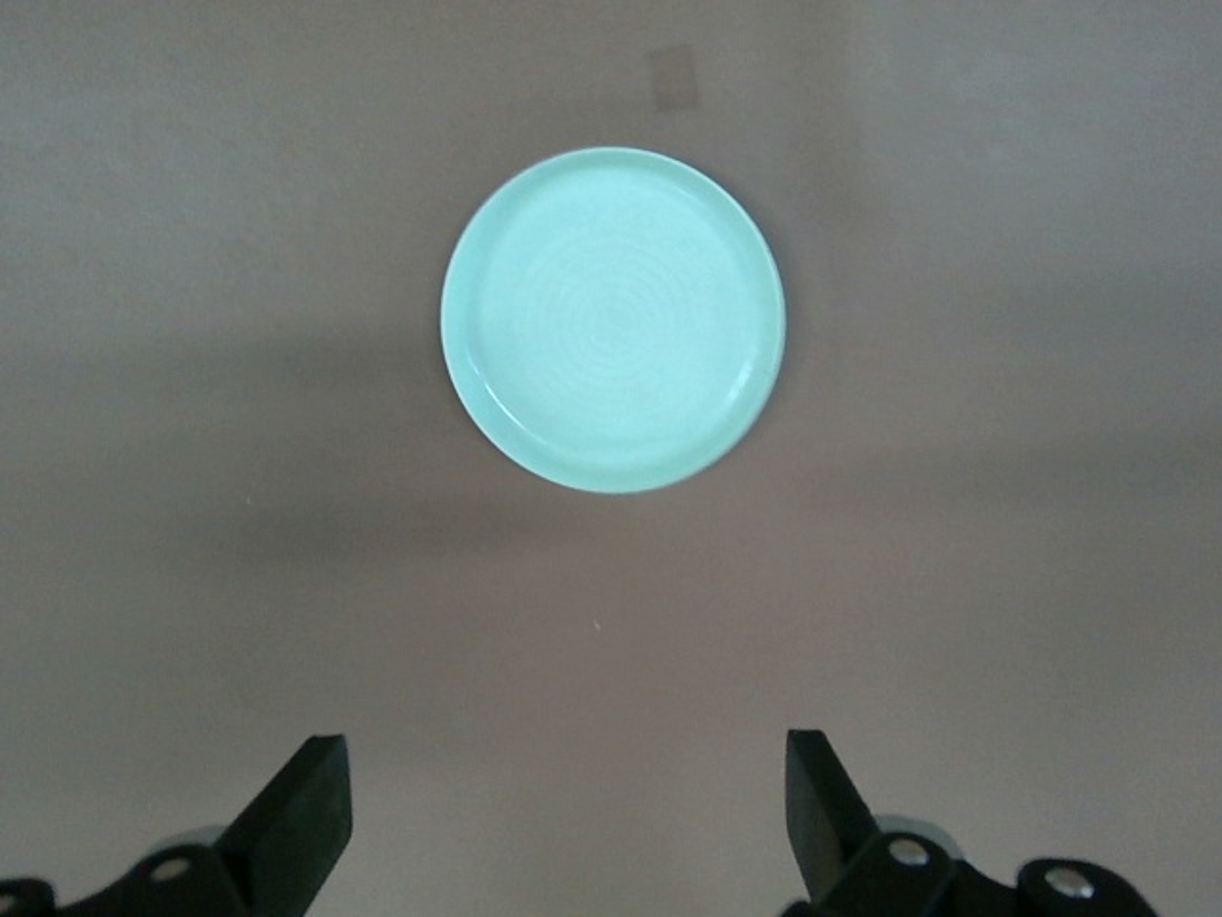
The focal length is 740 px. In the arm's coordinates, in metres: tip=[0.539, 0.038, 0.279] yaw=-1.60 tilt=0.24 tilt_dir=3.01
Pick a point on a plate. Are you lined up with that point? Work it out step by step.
Plate: pixel (613, 300)
Spot straight below the gripper: (609, 417)
Gap right in the picture ≈ 0.004 m
Gap up in the picture ≈ 0.067 m
Picture right, in the arm's axes = (cos(yaw), sin(yaw)) = (cos(-1.60), sin(-1.60)) = (-0.029, -1.000)
Picture up, in the arm's axes = (-sin(yaw), cos(yaw)) = (1.000, -0.029)
Move = gap right · picture right + gap up · picture up = 0.004 · (-0.029, -1.000) + 0.067 · (1.000, -0.029) = (0.067, -0.006) m
New position = tip + move = (0.539, 0.038) + (0.067, -0.006) = (0.606, 0.032) m
Distance to move = √(0.067² + (-0.006)²) = 0.067 m
Lined up (within 0.02 m)? 0.067 ≥ 0.02, so no
